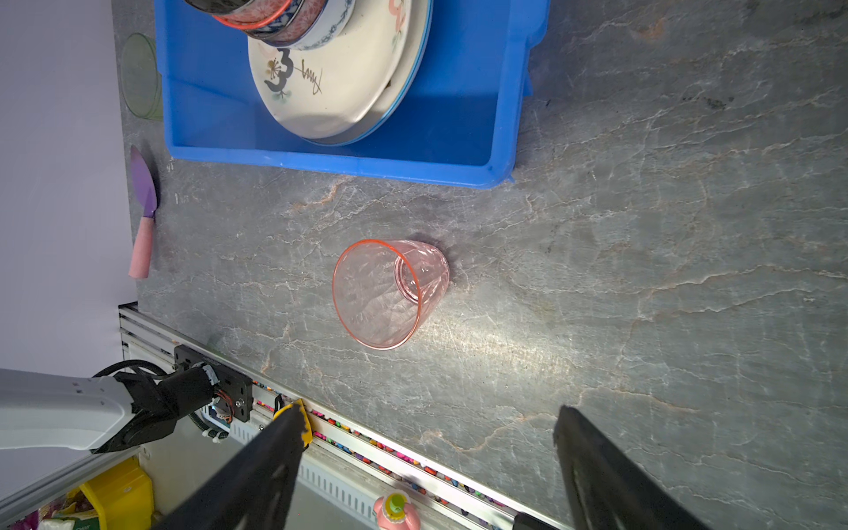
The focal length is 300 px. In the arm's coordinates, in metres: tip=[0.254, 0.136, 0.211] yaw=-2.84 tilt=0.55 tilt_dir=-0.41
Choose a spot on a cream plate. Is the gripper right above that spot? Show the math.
Cream plate: pixel (349, 83)
Where the gripper would land: (516, 287)
Offset right in the picture ≈ -0.151 m
Offset up in the picture ≈ 0.177 m
Picture right, in the arm's axes = (cos(yaw), sin(yaw)) = (cos(-2.84), sin(-2.84)) = (-0.955, -0.297)
Picture up, in the arm's axes = (-sin(yaw), cos(yaw)) = (0.297, -0.955)
Move = offset right · picture right + offset up · picture up = -0.151 · (-0.955, -0.297) + 0.177 · (0.297, -0.955) = (0.197, -0.124) m
New position = tip + move = (0.254, 0.136) + (0.197, -0.124) = (0.451, 0.012) m
Length of the move = √(0.197² + (-0.124)²) = 0.233 m
Lined up (within 0.02 m)? 0.233 ≥ 0.02, so no
